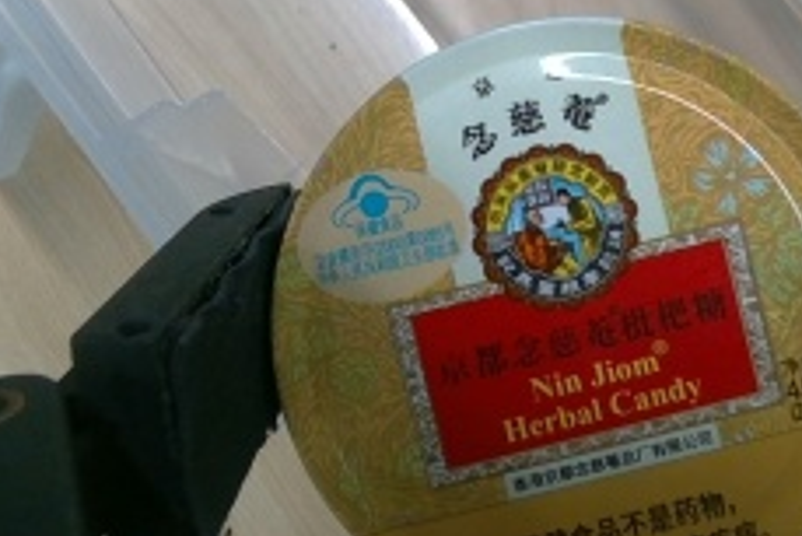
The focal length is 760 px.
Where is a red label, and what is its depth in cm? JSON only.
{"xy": [544, 376], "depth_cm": 8.0}
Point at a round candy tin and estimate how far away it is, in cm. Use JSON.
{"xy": [579, 313], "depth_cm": 8.0}
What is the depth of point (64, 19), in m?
0.227
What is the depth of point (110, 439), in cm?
6.6
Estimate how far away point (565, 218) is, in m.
0.080
